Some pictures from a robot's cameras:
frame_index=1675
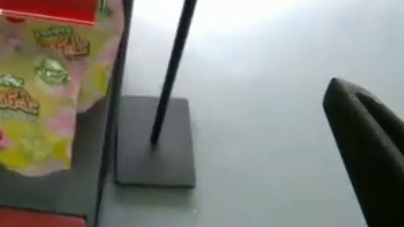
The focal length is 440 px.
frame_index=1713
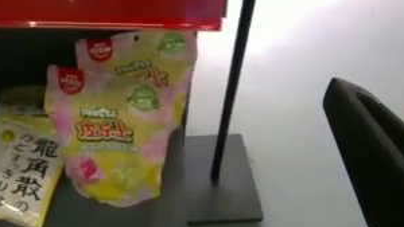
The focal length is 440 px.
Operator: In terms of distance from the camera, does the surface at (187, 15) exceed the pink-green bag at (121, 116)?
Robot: no
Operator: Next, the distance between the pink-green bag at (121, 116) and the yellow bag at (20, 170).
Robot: approx. 0.20m
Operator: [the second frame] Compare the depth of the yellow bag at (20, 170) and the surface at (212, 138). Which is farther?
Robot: the surface at (212, 138)
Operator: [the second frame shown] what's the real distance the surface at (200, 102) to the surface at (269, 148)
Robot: approx. 0.27m
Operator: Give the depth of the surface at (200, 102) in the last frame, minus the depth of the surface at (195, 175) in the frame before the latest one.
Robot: 0.26m
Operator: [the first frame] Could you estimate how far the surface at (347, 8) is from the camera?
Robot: approx. 1.80m
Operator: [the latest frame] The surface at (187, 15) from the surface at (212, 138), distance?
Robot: approx. 1.03m
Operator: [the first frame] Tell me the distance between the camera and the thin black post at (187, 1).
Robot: approx. 0.85m
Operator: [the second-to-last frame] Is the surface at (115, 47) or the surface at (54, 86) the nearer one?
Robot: the surface at (54, 86)
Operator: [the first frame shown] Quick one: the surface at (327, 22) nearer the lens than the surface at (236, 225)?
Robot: no
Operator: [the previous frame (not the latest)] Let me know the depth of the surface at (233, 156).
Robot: approx. 1.32m
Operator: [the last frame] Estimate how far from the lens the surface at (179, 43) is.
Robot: approx. 0.63m
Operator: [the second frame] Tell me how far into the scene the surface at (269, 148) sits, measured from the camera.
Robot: approx. 1.42m
